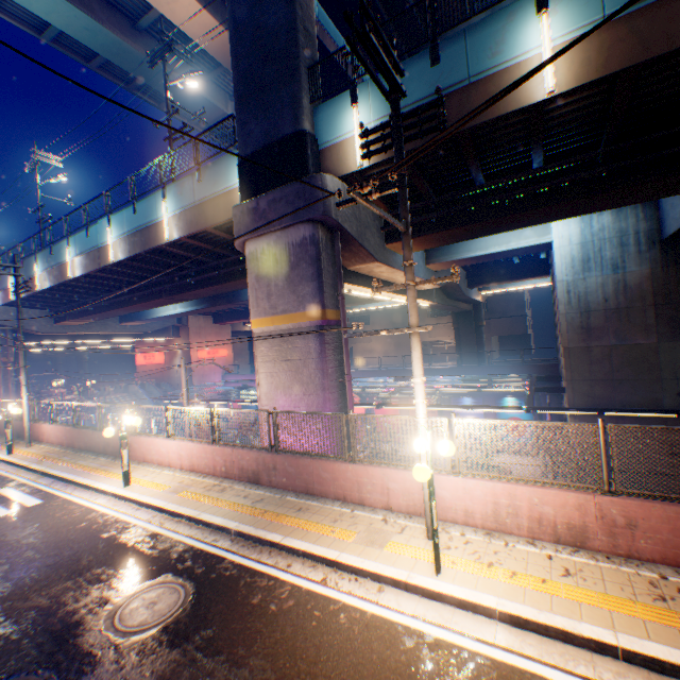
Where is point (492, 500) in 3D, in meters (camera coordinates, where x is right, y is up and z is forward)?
(3.01, -3.18, 6.71)

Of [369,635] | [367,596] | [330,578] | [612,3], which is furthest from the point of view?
[612,3]

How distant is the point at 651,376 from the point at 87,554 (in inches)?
773

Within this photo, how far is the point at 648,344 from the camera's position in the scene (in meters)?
13.9

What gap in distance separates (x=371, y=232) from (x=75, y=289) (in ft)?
73.5

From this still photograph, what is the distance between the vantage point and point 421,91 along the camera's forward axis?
9.47 metres

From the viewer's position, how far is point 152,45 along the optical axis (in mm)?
21938

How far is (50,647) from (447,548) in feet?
21.4

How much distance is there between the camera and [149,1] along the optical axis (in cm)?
1819

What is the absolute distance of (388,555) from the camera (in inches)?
248

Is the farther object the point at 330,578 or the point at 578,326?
the point at 578,326

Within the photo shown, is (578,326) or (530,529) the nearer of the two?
(530,529)

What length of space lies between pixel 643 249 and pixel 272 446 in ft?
53.6

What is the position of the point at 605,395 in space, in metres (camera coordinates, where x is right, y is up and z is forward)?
(11.43, -2.41, 14.66)

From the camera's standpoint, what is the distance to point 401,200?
6.74 m

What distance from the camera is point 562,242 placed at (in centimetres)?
1527

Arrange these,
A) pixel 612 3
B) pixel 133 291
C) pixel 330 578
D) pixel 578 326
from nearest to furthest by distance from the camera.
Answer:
pixel 330 578 → pixel 612 3 → pixel 578 326 → pixel 133 291

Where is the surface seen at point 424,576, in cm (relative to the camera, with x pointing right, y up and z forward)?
(141, -394, 566)

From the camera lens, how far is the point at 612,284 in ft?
47.3

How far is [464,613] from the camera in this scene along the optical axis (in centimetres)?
508

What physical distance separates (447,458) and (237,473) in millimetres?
6576

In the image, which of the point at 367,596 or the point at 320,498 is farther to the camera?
the point at 320,498

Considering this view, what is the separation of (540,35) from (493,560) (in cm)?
1135
